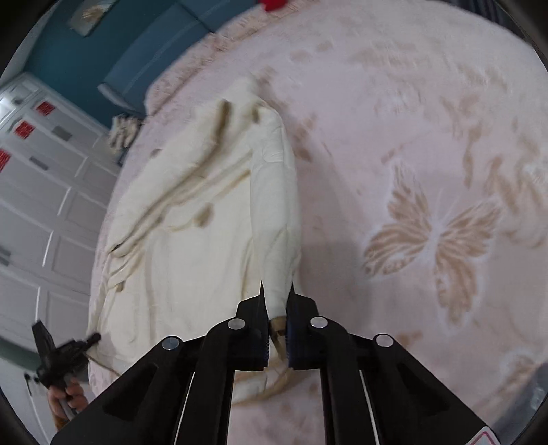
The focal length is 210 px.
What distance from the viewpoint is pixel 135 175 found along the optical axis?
2.174 feet

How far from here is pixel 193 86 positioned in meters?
0.785

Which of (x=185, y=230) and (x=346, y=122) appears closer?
(x=346, y=122)

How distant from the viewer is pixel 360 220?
163 millimetres

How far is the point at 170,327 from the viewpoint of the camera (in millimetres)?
227

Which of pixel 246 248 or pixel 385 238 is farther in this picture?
pixel 246 248

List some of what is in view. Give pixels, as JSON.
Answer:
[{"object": "teal headboard", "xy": [154, 51]}]

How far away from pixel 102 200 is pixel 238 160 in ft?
5.638

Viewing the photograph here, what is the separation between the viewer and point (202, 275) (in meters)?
0.228

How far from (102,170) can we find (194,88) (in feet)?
4.409

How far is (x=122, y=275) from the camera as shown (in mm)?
343

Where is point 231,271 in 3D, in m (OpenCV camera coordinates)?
(-0.044, 0.041, 0.207)

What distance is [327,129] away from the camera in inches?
8.70

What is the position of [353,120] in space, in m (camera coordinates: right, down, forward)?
(0.088, -0.124, 0.206)

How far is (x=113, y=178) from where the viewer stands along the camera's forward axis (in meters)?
1.475

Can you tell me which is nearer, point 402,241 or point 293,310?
point 293,310

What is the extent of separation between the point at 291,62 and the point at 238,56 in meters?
0.456

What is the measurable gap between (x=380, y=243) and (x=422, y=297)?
5.3 centimetres
